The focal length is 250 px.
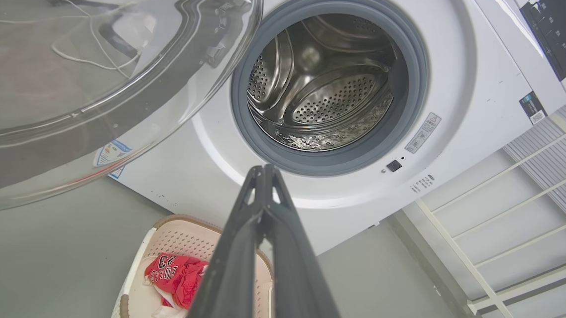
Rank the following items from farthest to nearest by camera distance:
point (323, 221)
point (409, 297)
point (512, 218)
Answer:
1. point (512, 218)
2. point (409, 297)
3. point (323, 221)

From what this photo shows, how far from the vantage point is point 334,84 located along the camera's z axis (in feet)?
2.672

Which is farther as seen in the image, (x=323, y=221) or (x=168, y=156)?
(x=323, y=221)

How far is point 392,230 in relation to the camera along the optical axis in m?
1.660

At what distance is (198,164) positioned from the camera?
518 millimetres

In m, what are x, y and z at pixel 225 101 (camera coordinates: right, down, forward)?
(-0.109, -0.108, 0.458)

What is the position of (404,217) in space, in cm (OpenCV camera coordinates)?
(91.4, 44.5, 190.9)

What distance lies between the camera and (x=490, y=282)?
1.524m

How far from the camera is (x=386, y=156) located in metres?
0.514

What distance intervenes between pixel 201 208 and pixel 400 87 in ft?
1.655

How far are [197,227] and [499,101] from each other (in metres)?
0.604

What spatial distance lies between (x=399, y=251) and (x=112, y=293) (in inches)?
60.11

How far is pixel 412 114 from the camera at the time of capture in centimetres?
45.7

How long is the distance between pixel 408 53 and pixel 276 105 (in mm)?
520

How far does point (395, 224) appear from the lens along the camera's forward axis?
5.824ft

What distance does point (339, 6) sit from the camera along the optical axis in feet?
1.209

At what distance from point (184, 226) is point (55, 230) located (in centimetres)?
24.9

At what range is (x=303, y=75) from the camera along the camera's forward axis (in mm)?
801

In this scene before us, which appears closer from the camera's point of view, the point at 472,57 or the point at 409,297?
the point at 472,57

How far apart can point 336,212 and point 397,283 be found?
0.966 m

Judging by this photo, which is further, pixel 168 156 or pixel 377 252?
pixel 377 252

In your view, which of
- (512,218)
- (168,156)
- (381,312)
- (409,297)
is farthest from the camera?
(512,218)

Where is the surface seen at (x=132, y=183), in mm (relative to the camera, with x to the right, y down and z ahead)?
(-361, 60, 565)
